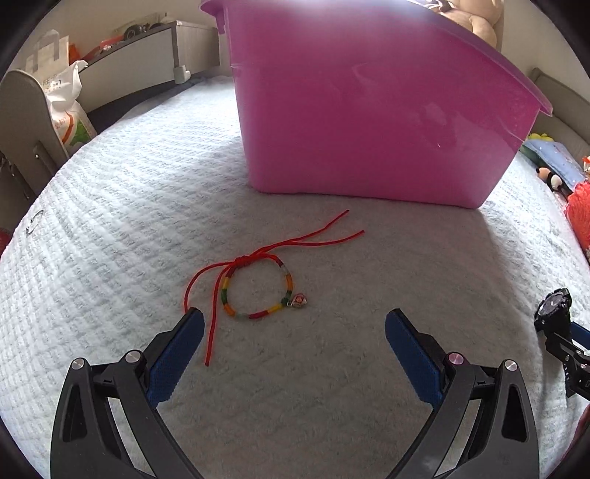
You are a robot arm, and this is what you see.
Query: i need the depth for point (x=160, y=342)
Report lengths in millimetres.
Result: Maybe 74 millimetres.
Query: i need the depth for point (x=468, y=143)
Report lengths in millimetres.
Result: Maybe 148 millimetres.
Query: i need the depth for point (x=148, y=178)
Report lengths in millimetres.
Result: Maybe 227 millimetres.
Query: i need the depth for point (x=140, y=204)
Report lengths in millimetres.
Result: Maybe 196 millimetres.
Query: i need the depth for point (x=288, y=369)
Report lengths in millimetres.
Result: Maybe 114 millimetres.
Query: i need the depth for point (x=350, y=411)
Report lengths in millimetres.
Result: Maybe 98 millimetres.
